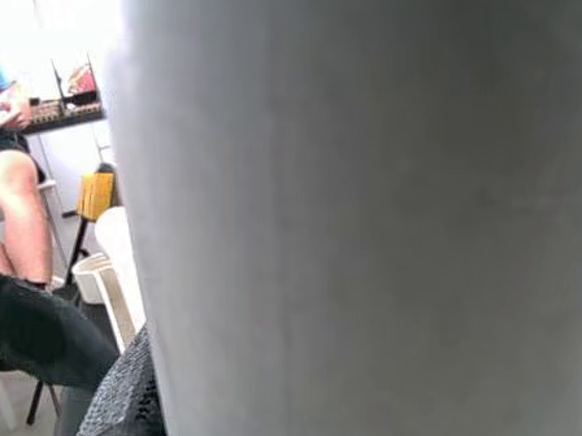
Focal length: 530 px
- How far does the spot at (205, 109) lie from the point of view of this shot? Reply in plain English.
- Its depth is about 4.7 cm.
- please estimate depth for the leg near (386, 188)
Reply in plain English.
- It's 4.5 cm away.
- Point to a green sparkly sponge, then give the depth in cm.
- No green sparkly sponge in view, so I can't say.
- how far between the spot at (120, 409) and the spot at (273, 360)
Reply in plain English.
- About 2.3 cm, straight-line.
